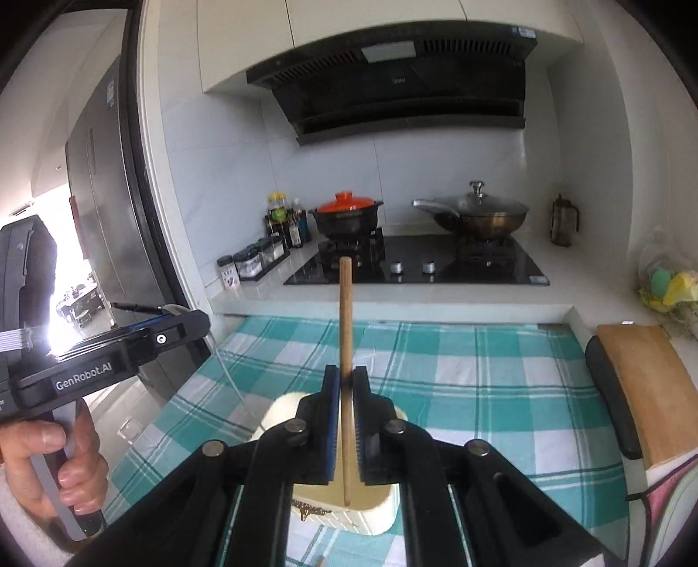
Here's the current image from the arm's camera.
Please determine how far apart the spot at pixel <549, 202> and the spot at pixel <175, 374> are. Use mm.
Just about 1867 millimetres.
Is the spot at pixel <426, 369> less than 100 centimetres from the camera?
yes
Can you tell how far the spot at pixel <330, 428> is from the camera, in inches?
3.1 inches from the camera.
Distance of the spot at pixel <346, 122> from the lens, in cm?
That's 85.0 centimetres.
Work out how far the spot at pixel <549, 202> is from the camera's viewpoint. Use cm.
The depth is 79.3 centimetres.
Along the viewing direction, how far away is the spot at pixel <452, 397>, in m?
The depth is 0.408 metres.
